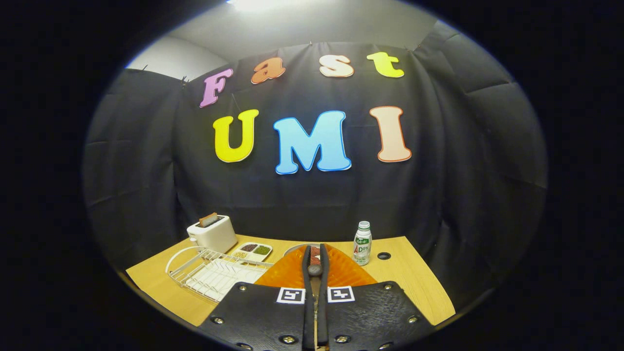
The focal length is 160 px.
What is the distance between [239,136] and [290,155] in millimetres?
309

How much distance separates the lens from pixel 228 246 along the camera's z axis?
579mm

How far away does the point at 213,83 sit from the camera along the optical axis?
0.751 meters

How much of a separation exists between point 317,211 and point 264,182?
0.294m

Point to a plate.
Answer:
(298, 246)

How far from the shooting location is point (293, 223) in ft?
2.332

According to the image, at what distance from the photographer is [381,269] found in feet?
1.325

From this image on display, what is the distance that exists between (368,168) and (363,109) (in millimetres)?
313

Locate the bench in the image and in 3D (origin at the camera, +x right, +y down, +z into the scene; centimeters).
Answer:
(414, 283), at (30.1, 36.0, 28.6)

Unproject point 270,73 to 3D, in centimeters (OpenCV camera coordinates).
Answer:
(-23.9, -67.9, 71.7)

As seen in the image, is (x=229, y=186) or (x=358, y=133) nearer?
(x=358, y=133)

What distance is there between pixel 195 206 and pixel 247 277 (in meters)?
0.679

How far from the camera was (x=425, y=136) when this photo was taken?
23.24 inches

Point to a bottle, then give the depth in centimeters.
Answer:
[362, 243], 43.2 centimeters

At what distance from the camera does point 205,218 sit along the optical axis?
1.797ft

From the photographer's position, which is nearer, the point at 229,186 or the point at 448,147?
the point at 448,147

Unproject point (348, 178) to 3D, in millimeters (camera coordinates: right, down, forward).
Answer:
(153, 15, 656)

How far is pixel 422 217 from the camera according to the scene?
24.52 inches

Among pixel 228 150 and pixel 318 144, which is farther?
pixel 228 150

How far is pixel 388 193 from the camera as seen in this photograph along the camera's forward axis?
2.070 feet
